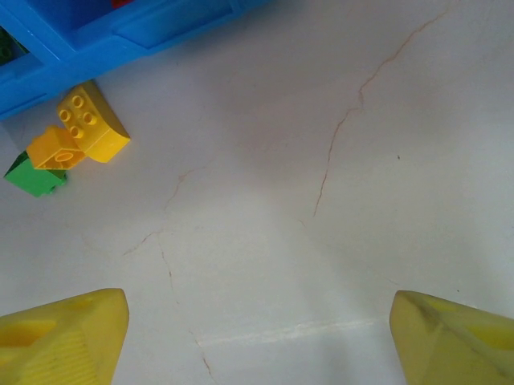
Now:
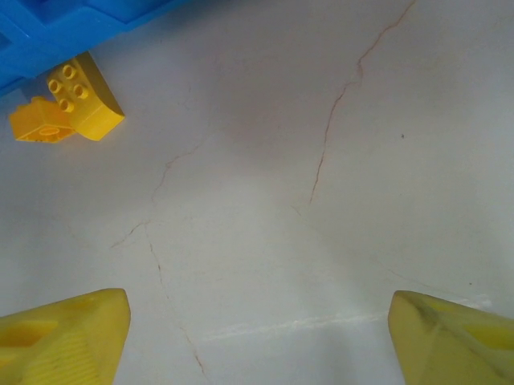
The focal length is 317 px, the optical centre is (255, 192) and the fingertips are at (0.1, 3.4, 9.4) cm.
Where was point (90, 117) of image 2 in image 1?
[98, 141]
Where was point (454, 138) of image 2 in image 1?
[445, 161]
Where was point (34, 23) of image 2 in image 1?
[66, 49]
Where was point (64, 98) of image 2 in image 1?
[74, 125]
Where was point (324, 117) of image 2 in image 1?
[328, 139]
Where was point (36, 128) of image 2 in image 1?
[53, 154]
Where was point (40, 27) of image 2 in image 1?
[71, 52]
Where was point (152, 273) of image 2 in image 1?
[164, 279]
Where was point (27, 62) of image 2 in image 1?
[53, 81]
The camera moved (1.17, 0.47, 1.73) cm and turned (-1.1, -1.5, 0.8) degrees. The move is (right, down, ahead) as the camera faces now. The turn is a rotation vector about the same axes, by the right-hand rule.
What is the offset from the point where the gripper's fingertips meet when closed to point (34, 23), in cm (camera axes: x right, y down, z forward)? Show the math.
Same point in image 1: (66, 49)
Lens distortion: small
Without the rotation = (66, 49) rotated by (1.1, 1.5, -0.8) degrees = (74, 46)
Parallax in x = 74 - 34 = 40 px
Pixels from centre = 74 - 255 = -181 px
Depth = (focal length · move right - pixels from centre · move ahead) / parallax = (317 · 1.17 - (-181) · 1.73) / 40 = (370.89 - (-313.13)) / 40 = 684.02 / 40 = 17.1 cm
Right of the camera ≈ -12.1 cm
Down from the camera ≈ -9.2 cm
From the fingertips = (right, down, depth) - fingertips = (-12.1, -9.2, 17.1) - (0.1, 3.4, 9.4) = (-12.2, -12.6, 7.7) cm
Between the fingers? no
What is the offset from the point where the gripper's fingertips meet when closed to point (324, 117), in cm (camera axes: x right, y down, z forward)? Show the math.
Same point in image 1: (328, 139)
Lens distortion: small
Without the rotation = (328, 139) rotated by (1.1, 1.5, -0.8) degrees = (336, 131)
Parallax in y = 131 - 117 = 14 px
Pixels from centre = 131 - 192 = -61 px
Depth = (focal length · move down - pixels from centre · move ahead) / parallax = (317 · 0.47 - (-61) · 1.73) / 14 = (148.99 - (-105.53)) / 14 = 254.52 / 14 = 18.2 cm
Right of the camera = (x - centre x) · depth / focal length = (324 - 255) · 18.2 / 317 = 4.0 cm
Down from the camera = (y - centre y) · depth / focal length = (117 - 192) · 18.2 / 317 = -4.3 cm
From the fingertips = (right, down, depth) - fingertips = (4.0, -4.3, 18.2) - (0.1, 3.4, 9.4) = (3.9, -7.7, 8.8) cm
Between the fingers? no
